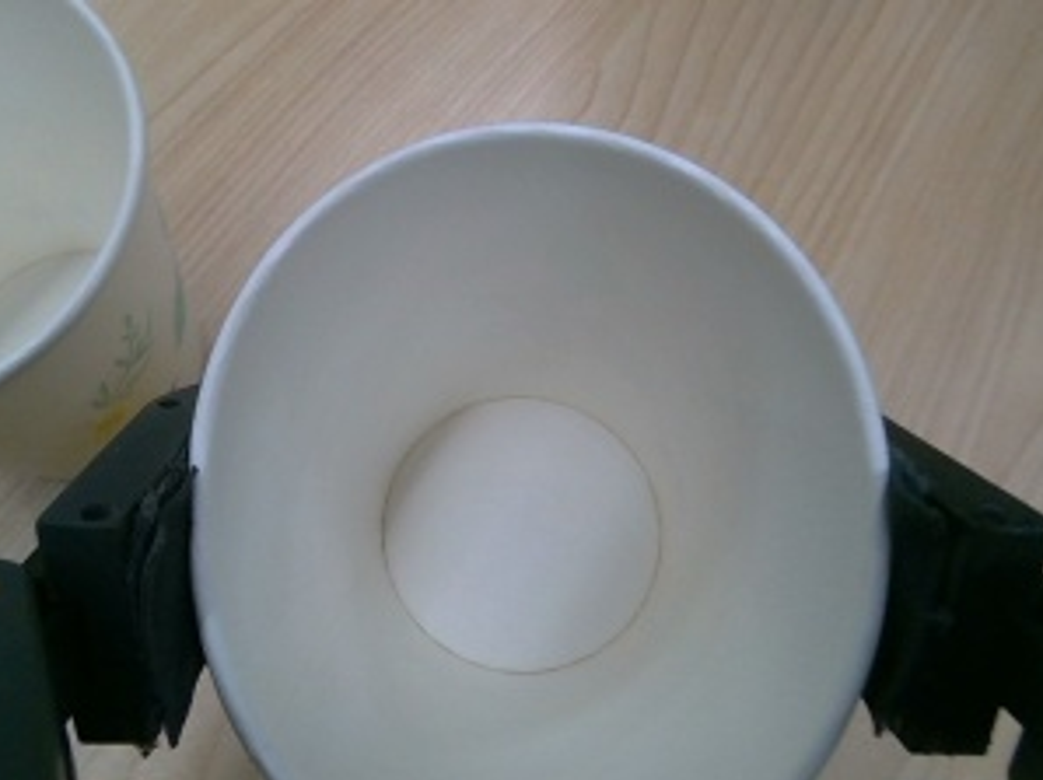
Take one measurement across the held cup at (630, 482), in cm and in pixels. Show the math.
True size ≈ 7.1 cm
Edge pixels: (201, 482), (883, 482)
Size in pixels = 883 - 201 = 682 px
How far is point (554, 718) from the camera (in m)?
0.10
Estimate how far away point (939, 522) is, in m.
0.07
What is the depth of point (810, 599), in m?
0.08
